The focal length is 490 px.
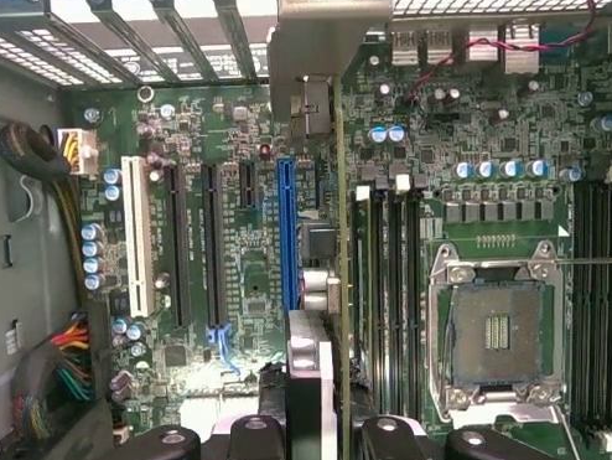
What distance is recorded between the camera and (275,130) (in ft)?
0.877

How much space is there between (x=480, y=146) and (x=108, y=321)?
8.92 inches

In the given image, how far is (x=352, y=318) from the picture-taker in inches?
10.81

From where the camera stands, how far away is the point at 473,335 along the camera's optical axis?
27.6 cm

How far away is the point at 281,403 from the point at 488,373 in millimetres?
189

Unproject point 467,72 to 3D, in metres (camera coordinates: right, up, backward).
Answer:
(0.087, 0.085, -0.265)

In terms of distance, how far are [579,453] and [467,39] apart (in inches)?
9.48

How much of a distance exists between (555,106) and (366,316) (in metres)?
0.156

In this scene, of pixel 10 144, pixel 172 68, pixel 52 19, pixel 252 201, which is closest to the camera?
pixel 52 19

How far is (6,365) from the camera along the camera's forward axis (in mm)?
205

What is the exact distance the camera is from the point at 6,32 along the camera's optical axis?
0.170m

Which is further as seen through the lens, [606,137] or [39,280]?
[606,137]

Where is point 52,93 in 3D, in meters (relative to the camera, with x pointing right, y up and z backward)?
(-0.133, 0.072, -0.251)

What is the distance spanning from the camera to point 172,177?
0.259 m

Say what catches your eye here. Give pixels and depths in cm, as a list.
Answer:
- motherboard [254, 269]: 27.1 cm
- gpu [314, 344]: 13.0 cm

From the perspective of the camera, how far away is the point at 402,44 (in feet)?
0.821

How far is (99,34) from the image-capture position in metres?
0.183

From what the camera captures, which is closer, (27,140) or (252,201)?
(27,140)
